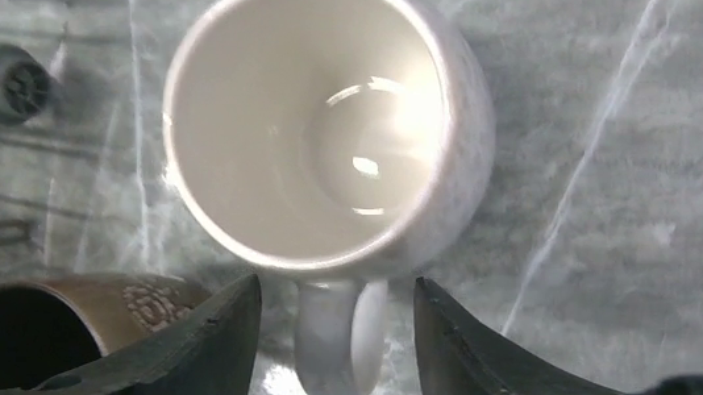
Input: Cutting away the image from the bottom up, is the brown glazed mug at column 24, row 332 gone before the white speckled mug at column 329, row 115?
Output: Yes.
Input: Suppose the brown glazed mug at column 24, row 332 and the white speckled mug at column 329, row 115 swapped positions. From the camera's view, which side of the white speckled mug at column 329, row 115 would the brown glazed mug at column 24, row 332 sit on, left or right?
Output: Right.
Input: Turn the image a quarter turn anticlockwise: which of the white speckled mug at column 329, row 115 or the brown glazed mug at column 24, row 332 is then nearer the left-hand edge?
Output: The white speckled mug.
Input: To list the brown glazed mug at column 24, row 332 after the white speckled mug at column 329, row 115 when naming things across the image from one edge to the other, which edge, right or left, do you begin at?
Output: Right.
